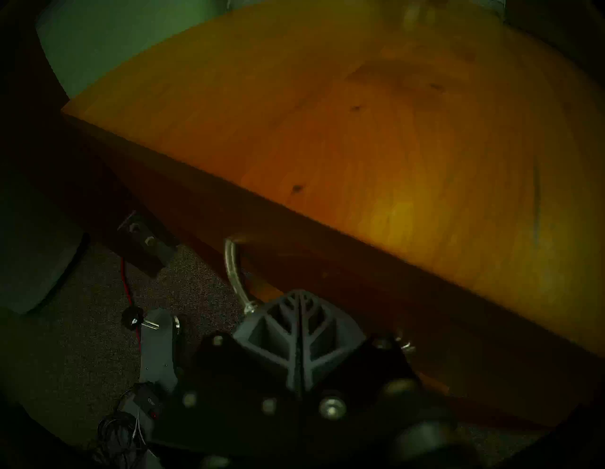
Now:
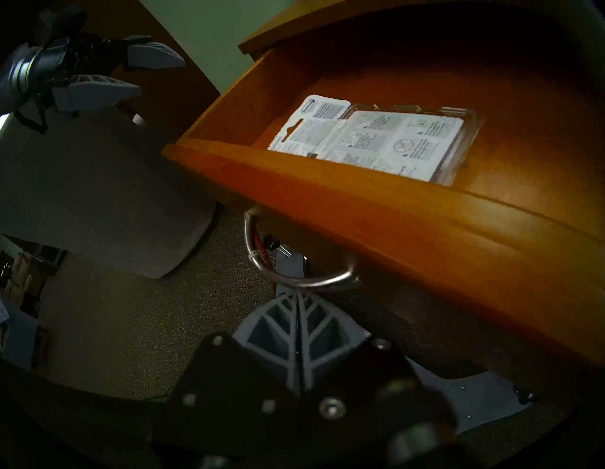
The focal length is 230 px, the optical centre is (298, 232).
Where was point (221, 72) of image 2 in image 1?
hidden
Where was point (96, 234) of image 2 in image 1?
out of view
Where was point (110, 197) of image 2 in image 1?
out of view
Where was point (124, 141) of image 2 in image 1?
out of view
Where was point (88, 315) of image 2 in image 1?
out of view
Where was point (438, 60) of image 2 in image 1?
hidden
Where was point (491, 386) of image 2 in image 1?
out of view
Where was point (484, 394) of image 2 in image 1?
out of view
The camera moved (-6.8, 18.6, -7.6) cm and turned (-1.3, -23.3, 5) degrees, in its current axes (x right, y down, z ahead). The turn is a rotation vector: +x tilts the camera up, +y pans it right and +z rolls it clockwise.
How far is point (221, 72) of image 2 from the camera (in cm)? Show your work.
Match in image 1: hidden, so can't triangulate
Depth ≈ 63.6 cm
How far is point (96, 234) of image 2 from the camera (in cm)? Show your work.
Match in image 1: out of view, so can't triangulate
Depth ≈ 86.5 cm
